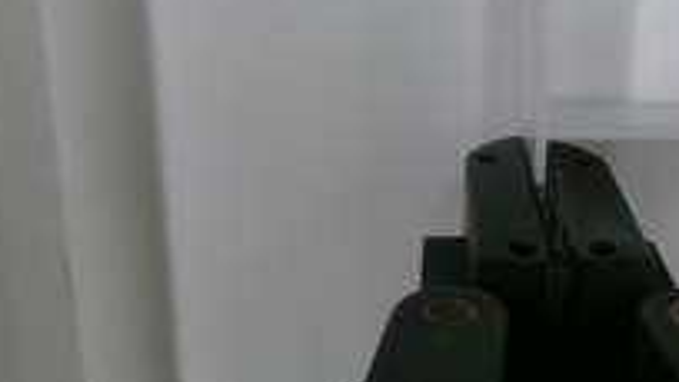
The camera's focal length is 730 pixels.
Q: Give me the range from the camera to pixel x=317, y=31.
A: 7.6 inches.
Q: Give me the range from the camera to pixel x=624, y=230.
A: 3.3 inches.
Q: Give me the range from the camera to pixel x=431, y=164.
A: 7.5 inches.
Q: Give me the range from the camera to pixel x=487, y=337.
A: 2.8 inches.
